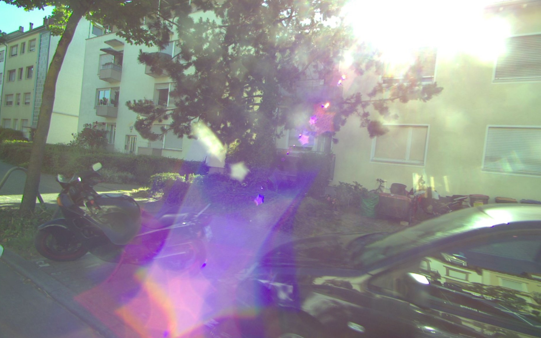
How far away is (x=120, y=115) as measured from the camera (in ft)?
74.7

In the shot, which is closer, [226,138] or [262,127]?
[262,127]

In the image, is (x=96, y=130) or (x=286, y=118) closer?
(x=286, y=118)

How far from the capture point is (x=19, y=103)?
104 ft

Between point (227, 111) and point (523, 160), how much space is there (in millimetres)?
10370

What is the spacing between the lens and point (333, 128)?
11179mm

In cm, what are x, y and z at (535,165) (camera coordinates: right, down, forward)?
(916, -12, 985)

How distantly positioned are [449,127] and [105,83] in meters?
25.1

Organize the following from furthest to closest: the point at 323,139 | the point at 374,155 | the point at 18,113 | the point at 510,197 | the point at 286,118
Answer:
the point at 18,113 > the point at 323,139 > the point at 374,155 > the point at 510,197 > the point at 286,118

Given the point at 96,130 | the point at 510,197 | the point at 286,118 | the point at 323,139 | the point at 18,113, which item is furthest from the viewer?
the point at 18,113

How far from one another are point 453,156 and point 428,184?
1367mm

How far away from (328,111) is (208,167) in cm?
1169

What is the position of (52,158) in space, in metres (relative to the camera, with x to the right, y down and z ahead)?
(-9.48, -0.44, 12.54)

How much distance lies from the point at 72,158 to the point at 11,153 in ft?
18.7

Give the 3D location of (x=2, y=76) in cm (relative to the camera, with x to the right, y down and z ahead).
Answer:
(-3295, -1091, 3558)

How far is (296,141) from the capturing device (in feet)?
48.2

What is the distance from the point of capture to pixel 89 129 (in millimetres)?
22877

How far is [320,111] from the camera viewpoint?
25.5ft

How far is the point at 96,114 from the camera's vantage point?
2304 cm

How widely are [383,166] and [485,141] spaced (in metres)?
3.67

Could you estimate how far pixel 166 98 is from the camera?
21.4 meters

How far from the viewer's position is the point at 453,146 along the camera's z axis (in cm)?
1103

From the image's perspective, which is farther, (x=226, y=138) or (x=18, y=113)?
(x=18, y=113)
